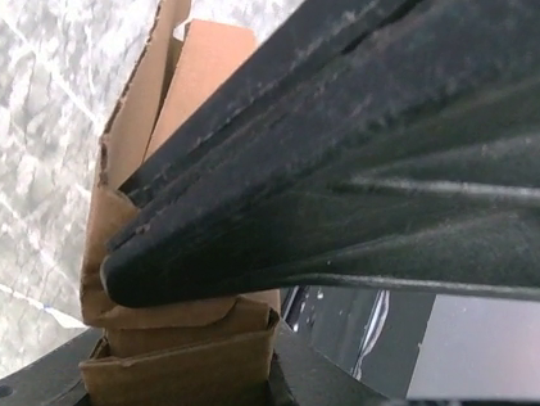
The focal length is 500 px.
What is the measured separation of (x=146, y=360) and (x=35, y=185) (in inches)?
10.26

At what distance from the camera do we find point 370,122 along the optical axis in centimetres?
5.0

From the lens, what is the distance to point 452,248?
0.081 metres

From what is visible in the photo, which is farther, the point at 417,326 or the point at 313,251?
the point at 417,326

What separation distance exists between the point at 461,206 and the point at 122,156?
0.049 meters

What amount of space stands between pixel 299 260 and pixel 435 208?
20 millimetres

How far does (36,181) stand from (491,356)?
1.339ft

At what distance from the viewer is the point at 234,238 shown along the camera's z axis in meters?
0.061

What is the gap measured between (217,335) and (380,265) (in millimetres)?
29

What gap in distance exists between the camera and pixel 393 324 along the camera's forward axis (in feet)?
1.344

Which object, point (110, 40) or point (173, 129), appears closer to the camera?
point (173, 129)

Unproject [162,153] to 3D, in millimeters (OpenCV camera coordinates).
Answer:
(-14, -6, 65)

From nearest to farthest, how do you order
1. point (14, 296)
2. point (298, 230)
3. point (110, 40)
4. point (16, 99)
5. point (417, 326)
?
point (298, 230) → point (14, 296) → point (16, 99) → point (110, 40) → point (417, 326)

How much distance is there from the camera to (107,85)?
1.098 feet

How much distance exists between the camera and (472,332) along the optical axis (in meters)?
0.453

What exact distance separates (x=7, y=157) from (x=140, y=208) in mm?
273

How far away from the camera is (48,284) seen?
294 millimetres

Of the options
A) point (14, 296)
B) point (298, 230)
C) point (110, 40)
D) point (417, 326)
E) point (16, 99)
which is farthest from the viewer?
point (417, 326)

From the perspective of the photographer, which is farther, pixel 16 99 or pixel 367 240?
pixel 16 99

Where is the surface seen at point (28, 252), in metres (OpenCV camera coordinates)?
(-0.147, 0.030, 0.292)

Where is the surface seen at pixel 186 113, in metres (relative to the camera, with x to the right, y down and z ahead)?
(-0.014, -0.014, 0.082)

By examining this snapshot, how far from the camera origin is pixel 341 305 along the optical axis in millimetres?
391

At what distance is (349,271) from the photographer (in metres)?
0.078
